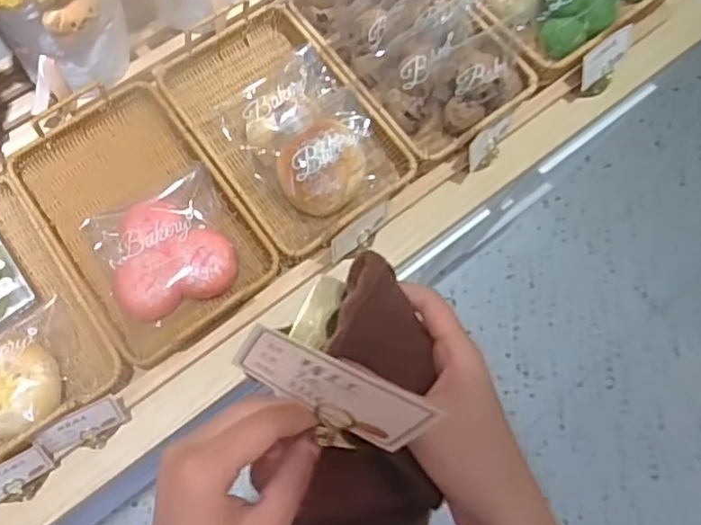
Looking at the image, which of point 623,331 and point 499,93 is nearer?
point 499,93

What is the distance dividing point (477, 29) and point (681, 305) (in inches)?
47.80

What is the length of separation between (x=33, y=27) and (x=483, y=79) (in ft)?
1.71

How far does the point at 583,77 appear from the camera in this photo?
2.844 feet

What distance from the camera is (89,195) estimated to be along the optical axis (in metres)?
0.72

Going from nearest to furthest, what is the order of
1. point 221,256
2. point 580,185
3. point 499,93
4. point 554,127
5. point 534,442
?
point 221,256, point 499,93, point 554,127, point 534,442, point 580,185

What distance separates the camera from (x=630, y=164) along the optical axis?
188.6 centimetres

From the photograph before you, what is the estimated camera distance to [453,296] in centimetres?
164.5

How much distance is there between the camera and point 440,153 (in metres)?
0.79

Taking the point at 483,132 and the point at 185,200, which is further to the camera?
the point at 483,132

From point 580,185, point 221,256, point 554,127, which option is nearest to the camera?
point 221,256

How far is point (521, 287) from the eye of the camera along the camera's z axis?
1.71 m

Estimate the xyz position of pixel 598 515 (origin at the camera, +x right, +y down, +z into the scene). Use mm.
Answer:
(519, 540, 1610)

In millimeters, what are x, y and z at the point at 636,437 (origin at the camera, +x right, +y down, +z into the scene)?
(626, 380, 1663)

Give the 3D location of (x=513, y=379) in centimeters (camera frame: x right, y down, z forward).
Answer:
(36.9, 26.7, 167.3)

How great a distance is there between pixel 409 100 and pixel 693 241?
4.406 ft

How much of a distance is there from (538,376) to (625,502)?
0.990ft

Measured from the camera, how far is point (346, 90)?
0.77 m

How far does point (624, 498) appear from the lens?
5.327ft

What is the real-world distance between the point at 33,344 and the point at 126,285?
0.11m

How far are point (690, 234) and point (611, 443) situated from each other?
601mm

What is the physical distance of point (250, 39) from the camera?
31.73 inches
